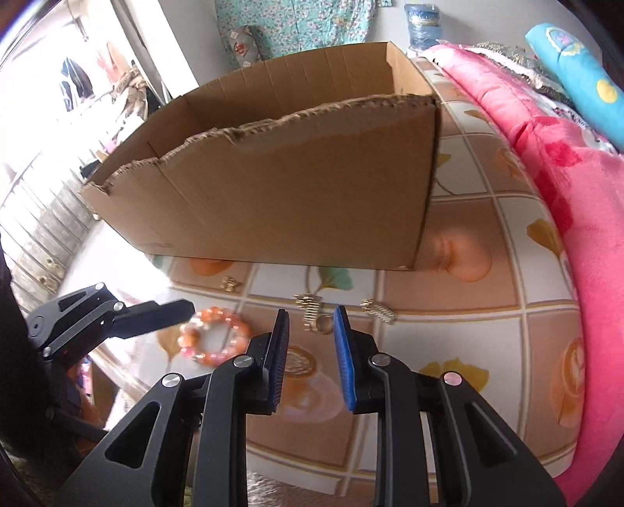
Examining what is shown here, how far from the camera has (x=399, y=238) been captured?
0.409 ft

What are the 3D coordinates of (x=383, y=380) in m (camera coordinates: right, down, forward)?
(0.025, 0.042, 0.070)

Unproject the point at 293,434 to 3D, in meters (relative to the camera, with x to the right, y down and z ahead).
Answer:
(-0.009, 0.102, 0.110)

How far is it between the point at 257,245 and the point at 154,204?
83 mm

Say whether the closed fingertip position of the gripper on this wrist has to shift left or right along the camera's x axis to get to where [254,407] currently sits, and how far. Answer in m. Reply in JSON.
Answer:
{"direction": "left", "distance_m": 0.019}

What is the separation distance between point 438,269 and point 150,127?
1.152ft

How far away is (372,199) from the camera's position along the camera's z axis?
0.346ft

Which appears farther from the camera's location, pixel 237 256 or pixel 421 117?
pixel 237 256

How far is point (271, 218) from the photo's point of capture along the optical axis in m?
0.133

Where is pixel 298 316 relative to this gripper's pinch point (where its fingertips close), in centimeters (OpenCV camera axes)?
(-0.8, 0.3, 2.4)

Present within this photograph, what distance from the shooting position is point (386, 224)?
0.386ft

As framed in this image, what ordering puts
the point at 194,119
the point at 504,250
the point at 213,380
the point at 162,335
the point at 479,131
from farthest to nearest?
the point at 194,119, the point at 479,131, the point at 162,335, the point at 504,250, the point at 213,380

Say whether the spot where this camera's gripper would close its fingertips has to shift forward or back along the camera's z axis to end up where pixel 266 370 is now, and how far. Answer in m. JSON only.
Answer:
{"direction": "back", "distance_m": 0.054}

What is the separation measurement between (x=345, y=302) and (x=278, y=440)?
0.321 feet

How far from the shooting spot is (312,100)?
0.256 meters

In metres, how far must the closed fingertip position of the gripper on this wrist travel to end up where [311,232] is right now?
0.051

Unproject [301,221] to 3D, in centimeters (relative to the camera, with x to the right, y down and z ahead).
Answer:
(-0.4, -1.9, 13.1)

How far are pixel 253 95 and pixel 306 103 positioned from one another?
74 millimetres

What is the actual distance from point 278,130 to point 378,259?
98 millimetres

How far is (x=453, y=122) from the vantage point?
0.219 metres

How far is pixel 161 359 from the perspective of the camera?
6.15 inches

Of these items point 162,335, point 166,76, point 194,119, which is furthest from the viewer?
point 166,76

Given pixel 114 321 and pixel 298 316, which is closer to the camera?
pixel 114 321

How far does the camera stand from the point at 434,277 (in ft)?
0.464

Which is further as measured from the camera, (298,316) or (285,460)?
(298,316)

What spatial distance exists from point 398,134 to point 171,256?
0.234 m

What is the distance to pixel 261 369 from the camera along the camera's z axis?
76 millimetres
